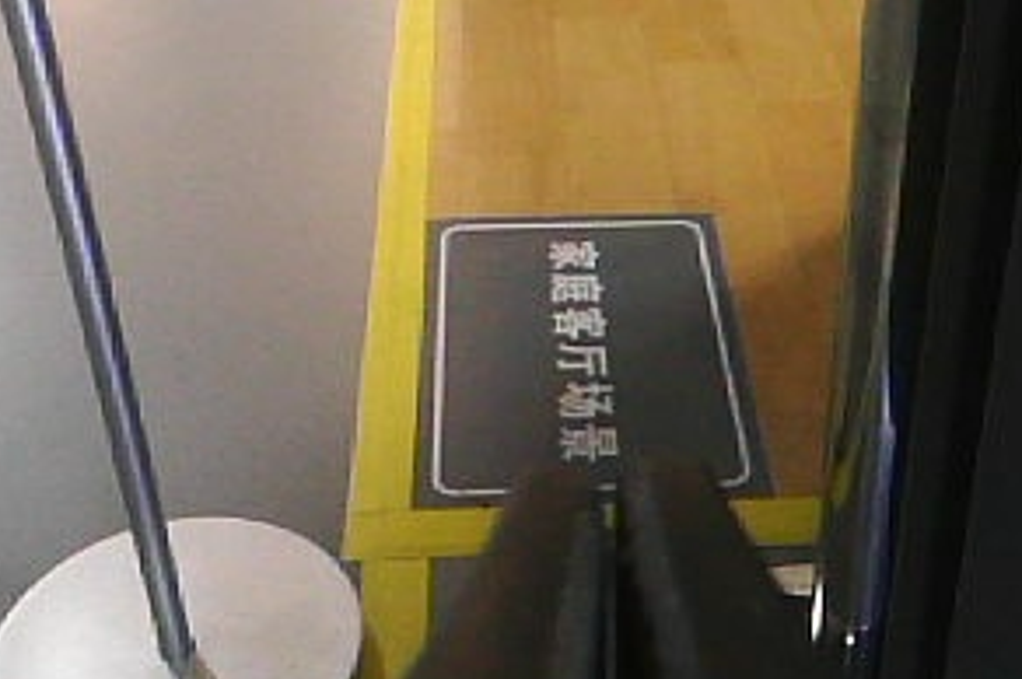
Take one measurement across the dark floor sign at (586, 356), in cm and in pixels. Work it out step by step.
True size ≈ 30.2 cm
Opposite edges: (430, 363), (741, 351)
Size in the image = √((741 − 430)² + (363 − 351)²) = 311 px
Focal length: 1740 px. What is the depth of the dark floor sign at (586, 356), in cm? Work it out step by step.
Depth = focal length × true size ÷ size in the image = 1740 × 30.2 ÷ 311 = 169.0 cm
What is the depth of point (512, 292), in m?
1.78
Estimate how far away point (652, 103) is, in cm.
213.5
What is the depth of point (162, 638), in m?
1.29
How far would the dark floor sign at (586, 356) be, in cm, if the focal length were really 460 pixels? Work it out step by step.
Depth = focal length × true size ÷ size in the image = 460 × 30.2 ÷ 311 = 44.7 cm
